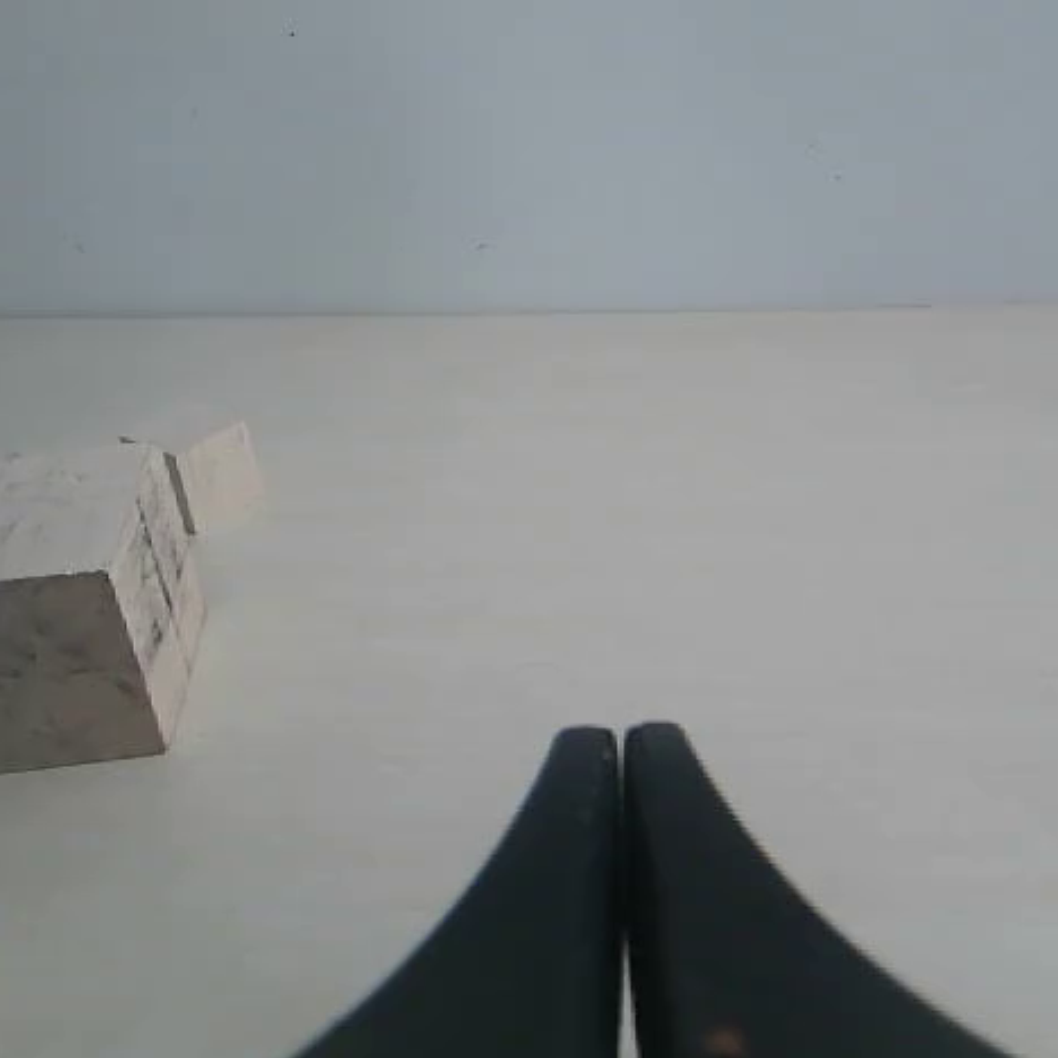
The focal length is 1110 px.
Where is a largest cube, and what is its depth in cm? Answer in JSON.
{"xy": [41, 582], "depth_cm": 34.1}
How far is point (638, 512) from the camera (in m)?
0.495
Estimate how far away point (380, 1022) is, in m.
0.068
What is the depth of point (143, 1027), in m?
0.298
